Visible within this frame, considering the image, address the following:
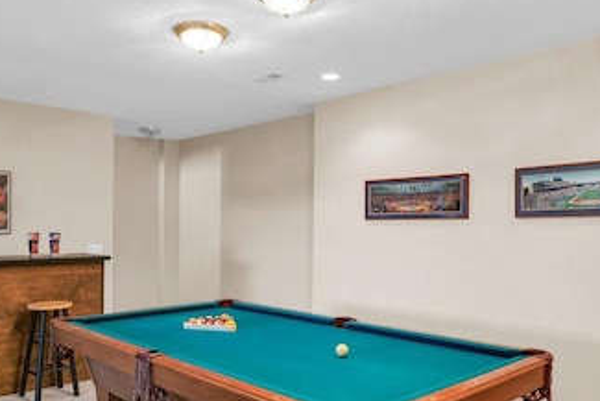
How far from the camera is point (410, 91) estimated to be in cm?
461

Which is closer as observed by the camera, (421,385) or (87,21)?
(421,385)

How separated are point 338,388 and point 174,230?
6001 mm

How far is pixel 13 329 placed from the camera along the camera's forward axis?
4241 mm

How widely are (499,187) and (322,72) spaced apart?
5.33 ft

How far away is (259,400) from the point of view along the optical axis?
177cm

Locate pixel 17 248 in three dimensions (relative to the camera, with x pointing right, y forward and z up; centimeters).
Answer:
(-274, 526, -47)

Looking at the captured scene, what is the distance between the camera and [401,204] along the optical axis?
4.61m

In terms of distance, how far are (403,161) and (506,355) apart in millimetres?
2448

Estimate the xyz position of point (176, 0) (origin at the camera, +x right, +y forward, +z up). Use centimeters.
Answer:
(-68, 301, 108)

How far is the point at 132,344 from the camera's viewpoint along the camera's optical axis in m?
2.56

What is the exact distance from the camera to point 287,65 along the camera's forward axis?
4.20 meters

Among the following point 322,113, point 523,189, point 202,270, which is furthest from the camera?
point 202,270

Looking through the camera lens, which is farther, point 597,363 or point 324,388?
point 597,363

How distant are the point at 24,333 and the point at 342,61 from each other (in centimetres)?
326

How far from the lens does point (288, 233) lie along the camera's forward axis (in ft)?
20.0

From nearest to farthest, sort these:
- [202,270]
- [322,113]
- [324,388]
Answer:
[324,388] → [322,113] → [202,270]

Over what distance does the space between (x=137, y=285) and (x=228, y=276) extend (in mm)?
1328

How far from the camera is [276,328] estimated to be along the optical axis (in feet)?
10.2

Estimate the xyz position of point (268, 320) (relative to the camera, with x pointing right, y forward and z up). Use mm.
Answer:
(-194, 3334, -743)

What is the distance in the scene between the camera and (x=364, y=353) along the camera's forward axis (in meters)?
2.50

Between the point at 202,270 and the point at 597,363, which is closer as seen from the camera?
the point at 597,363

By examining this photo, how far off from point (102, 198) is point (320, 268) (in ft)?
8.17
